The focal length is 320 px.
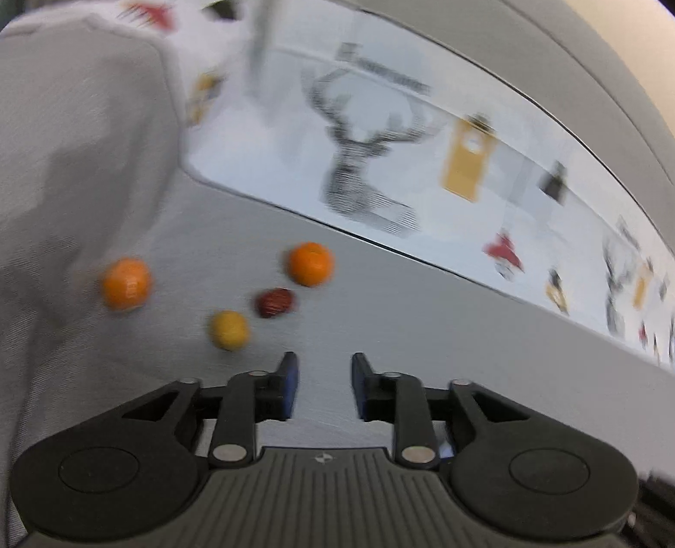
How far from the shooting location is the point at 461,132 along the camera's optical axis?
0.396 m

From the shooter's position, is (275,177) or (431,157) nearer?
(275,177)

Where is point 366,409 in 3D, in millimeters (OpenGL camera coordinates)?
(10, -45, -101)

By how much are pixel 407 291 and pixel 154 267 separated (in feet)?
0.802

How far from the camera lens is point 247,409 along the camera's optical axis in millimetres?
79

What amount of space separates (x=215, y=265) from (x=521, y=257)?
0.428 meters

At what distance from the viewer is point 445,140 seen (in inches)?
15.72

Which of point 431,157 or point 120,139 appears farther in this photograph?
point 431,157

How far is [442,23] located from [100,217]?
453 mm

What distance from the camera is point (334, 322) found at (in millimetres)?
271

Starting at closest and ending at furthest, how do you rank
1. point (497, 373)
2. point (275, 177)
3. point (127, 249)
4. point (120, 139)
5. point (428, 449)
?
point (428, 449) < point (120, 139) < point (127, 249) < point (497, 373) < point (275, 177)

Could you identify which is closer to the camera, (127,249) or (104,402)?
(104,402)

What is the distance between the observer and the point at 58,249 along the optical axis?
13.9 cm

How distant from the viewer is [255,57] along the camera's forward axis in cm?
33.2

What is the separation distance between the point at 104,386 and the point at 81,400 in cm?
2.1

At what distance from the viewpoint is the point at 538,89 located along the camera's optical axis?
14.14 inches

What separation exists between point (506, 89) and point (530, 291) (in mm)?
304

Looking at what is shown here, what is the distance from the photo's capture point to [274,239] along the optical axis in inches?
11.80

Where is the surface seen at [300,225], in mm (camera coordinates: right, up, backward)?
(-37, 50, -326)

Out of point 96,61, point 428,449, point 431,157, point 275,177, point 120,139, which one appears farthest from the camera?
point 431,157

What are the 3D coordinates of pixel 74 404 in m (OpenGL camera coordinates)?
(-0.173, -0.085, -0.145)

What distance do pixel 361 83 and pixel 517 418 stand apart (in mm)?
411

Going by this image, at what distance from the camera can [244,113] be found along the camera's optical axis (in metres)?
0.365
